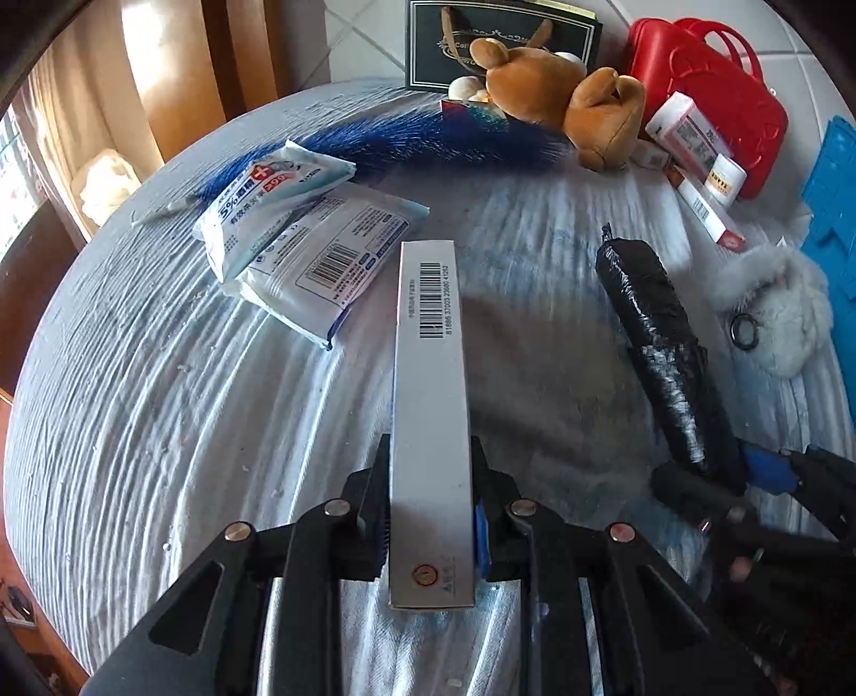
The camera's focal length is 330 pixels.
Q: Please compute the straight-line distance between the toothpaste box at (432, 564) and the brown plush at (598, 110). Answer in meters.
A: 0.349 m.
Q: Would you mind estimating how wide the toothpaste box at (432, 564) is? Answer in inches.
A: 0.9 in.
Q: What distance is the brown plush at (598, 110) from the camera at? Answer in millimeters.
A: 204 mm.
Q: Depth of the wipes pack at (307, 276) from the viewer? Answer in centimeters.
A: 15.5 cm.
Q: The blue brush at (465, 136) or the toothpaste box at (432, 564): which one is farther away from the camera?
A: The blue brush.
